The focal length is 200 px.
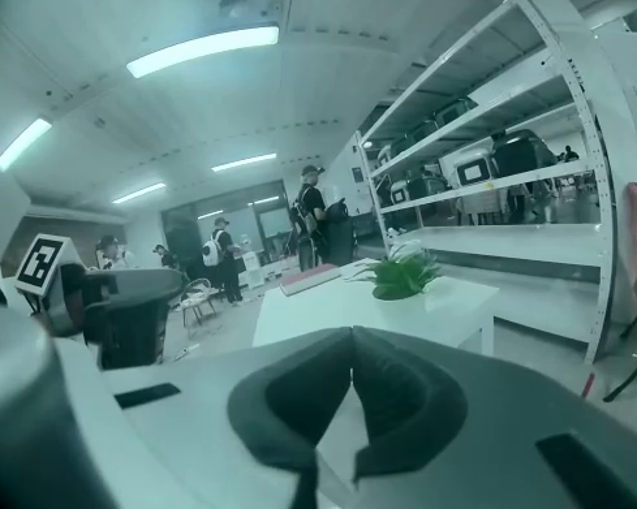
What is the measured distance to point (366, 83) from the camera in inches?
84.80

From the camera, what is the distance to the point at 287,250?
17.019 ft

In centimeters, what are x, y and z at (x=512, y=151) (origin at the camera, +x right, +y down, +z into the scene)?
(102.3, -53.8, 65.0)

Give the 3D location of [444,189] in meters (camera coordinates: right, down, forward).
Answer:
(1.136, -0.583, 1.483)

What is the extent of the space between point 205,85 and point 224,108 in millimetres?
536

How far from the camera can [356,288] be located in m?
0.715

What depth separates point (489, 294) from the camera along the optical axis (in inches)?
13.96

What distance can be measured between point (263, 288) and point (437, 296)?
14.047ft

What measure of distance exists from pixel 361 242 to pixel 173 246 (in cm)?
493.2

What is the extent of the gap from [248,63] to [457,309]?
8.551 feet

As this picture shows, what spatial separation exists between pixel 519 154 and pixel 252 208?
5.282 metres

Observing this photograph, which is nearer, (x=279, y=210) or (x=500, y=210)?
(x=500, y=210)

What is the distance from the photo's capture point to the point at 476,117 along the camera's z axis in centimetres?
70.8

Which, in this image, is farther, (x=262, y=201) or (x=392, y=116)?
(x=262, y=201)

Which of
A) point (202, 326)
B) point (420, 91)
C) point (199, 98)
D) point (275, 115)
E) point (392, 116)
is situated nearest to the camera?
point (420, 91)

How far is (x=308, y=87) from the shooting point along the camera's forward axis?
211.2 centimetres

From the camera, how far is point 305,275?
3.063 ft

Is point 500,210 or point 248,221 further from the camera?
point 248,221

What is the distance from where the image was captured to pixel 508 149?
0.666 metres

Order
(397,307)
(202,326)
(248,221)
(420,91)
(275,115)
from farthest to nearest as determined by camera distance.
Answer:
(248,221) > (202,326) > (275,115) > (420,91) > (397,307)

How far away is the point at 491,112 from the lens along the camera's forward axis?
65.7 cm

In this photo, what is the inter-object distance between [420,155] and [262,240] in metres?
4.371

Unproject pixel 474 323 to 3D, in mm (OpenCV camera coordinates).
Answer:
(330, 161, 337)
